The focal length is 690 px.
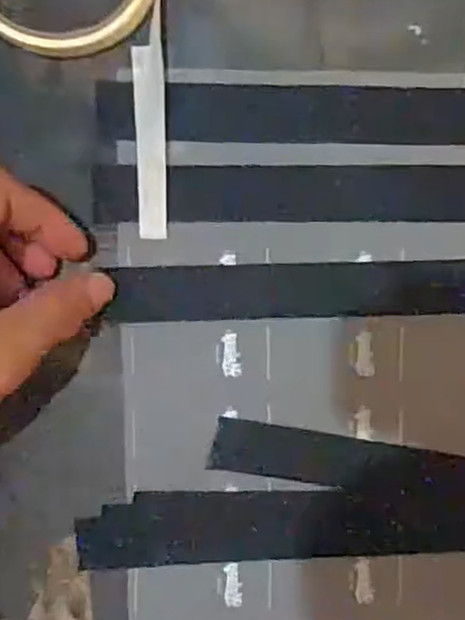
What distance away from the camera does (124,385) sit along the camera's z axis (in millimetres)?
322

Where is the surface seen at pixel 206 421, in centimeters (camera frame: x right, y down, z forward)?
(-1.1, 5.4, 32.1)

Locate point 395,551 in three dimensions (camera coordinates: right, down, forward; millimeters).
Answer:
(79, 116, 313)

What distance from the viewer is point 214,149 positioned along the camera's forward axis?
0.326m

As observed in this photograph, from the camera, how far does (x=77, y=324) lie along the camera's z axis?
302 millimetres

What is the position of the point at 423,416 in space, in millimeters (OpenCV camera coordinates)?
(92, 52, 317)

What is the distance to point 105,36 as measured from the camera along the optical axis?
1.032ft

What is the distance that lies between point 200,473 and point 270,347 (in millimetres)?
68

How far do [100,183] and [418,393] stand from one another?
0.174 metres

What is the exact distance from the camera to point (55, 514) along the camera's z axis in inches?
12.84

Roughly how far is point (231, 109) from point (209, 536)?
197 mm

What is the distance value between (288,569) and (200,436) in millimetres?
76

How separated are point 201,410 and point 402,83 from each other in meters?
0.176

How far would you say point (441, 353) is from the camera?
1.040ft

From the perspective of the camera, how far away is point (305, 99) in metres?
0.324

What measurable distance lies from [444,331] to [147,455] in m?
0.151

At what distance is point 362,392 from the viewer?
318 millimetres

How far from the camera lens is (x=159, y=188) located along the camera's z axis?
1.044 feet
